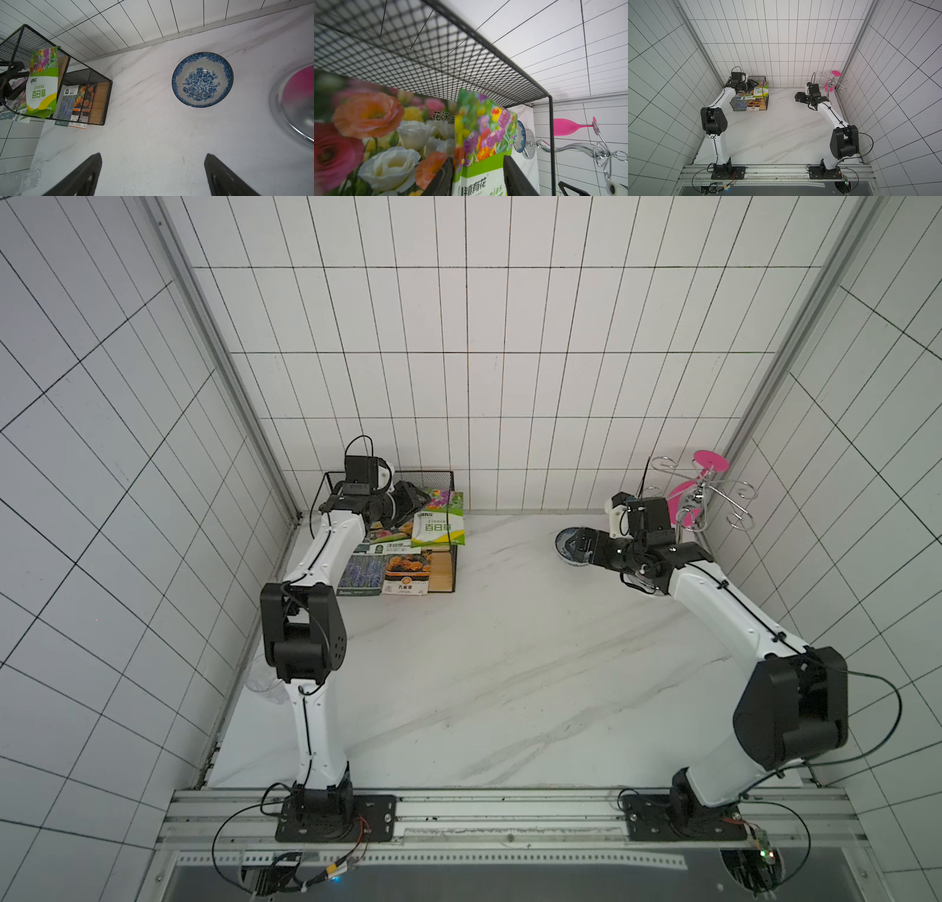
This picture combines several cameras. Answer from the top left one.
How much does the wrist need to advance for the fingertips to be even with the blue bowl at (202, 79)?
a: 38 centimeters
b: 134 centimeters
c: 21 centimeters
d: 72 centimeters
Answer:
c
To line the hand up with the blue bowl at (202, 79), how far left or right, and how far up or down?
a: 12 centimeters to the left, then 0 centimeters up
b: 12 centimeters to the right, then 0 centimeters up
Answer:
b
